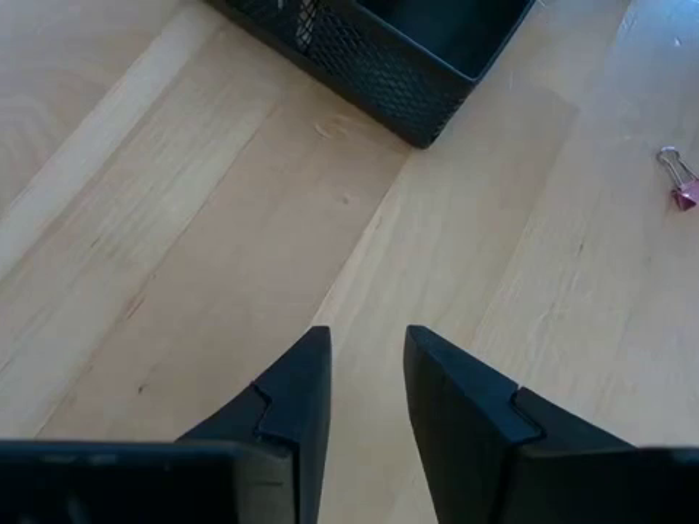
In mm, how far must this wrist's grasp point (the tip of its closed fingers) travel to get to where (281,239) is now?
51

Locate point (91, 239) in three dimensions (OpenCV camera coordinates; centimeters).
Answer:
(-7.6, -0.7, 13.2)

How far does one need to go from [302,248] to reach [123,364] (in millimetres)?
62

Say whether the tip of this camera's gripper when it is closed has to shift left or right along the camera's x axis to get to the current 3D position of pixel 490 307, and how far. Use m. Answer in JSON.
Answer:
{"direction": "right", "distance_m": 0.043}

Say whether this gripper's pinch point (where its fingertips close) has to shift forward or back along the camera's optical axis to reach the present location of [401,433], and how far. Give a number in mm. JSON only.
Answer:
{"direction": "forward", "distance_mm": 28}

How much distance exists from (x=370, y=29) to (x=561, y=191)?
0.090 meters

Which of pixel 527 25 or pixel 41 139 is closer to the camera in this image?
pixel 41 139

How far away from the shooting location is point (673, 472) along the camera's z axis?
0.037 meters

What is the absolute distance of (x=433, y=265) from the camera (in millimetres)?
156

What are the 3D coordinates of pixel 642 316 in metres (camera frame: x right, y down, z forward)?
(0.101, 0.019, 0.168)

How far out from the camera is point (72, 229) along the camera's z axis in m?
0.131

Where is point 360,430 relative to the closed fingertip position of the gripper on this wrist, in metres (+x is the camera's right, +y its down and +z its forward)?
(0.000, 0.028, 0.025)

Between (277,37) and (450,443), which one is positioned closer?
(450,443)

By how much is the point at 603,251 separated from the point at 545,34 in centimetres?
9.2

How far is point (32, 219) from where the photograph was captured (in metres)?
0.130

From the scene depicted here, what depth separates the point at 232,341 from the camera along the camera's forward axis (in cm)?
13.4

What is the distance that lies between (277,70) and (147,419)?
0.121 m

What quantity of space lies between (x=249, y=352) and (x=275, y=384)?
0.064 metres

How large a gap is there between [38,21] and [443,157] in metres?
0.144

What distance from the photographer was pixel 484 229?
0.538 ft

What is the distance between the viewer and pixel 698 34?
215mm

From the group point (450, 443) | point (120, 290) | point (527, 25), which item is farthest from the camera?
point (527, 25)

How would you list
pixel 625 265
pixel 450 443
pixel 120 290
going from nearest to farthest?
pixel 450 443
pixel 120 290
pixel 625 265

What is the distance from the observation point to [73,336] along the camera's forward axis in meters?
0.124

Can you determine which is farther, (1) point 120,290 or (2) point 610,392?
(2) point 610,392

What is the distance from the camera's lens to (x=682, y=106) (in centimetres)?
20.1

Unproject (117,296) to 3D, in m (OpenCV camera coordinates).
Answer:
(-0.067, 0.010, 0.130)
